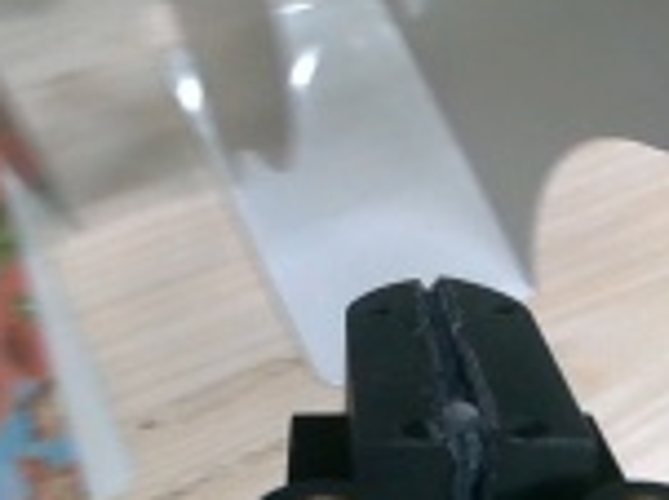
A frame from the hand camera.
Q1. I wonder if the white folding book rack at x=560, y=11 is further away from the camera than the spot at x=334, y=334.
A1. No

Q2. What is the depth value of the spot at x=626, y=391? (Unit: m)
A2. Roughly 0.335 metres

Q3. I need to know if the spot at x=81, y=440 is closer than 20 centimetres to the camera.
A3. No

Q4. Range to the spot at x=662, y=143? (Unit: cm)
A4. Roughly 24.5 centimetres

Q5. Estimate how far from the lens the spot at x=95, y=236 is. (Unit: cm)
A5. Roughly 32.3 centimetres

